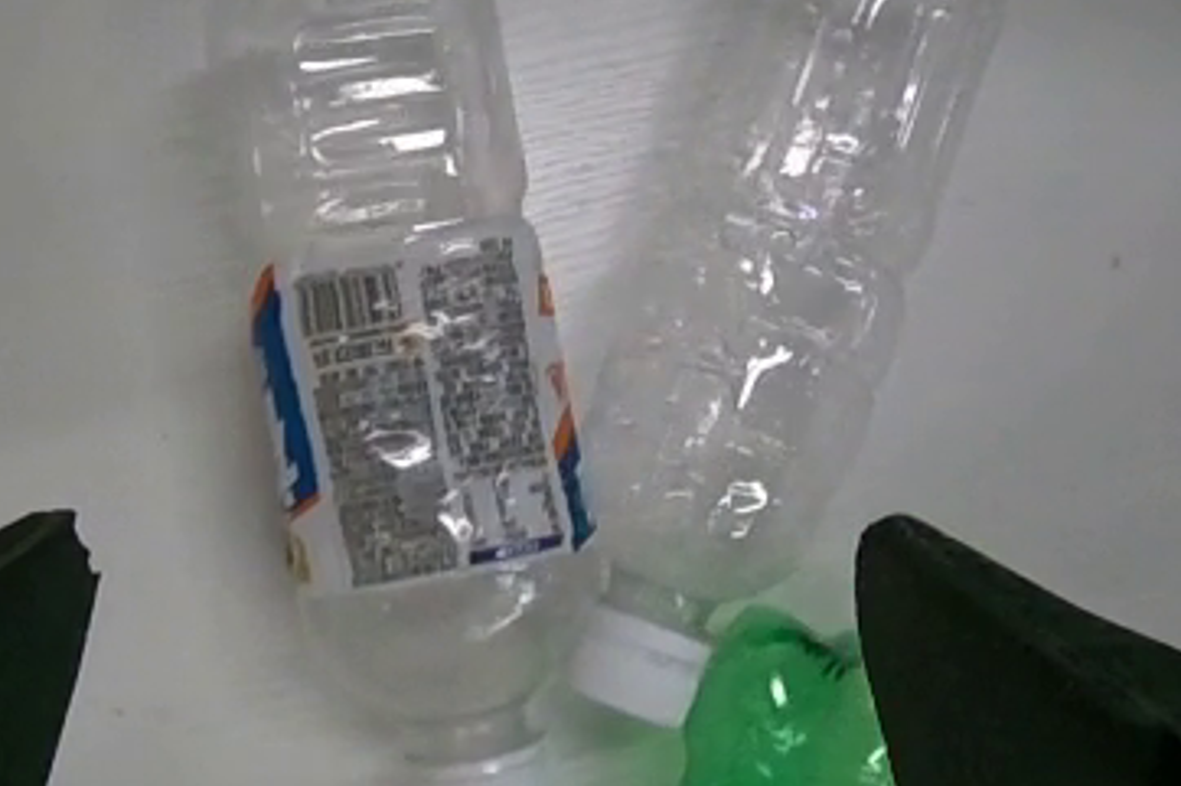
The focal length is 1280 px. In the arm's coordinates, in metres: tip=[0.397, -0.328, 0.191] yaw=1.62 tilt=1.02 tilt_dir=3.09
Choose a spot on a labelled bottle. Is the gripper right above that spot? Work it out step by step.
Labelled bottle: at (412, 415)
Spot straight below the gripper: (405, 546)
Offset right in the image ≈ 0.001 m
Offset up in the image ≈ 0.027 m
Image right, in the arm's axes = (cos(yaw), sin(yaw)) = (cos(1.62), sin(1.62)) = (-0.049, 0.999)
Image up, in the arm's axes = (-sin(yaw), cos(yaw)) = (-0.999, -0.049)
Move = offset right * image right + offset up * image up = 0.001 * (-0.049, 0.999) + 0.027 * (-0.999, -0.049) = (-0.027, 0.000) m
Target = tip + move = (0.397, -0.328) + (-0.027, 0.000) = (0.370, -0.328) m
Length of the move = sqrt((-0.027)^2 + 0.000^2) = 0.027 m
Lined up (within 0.02 m)? 0.027 >= 0.02, so no
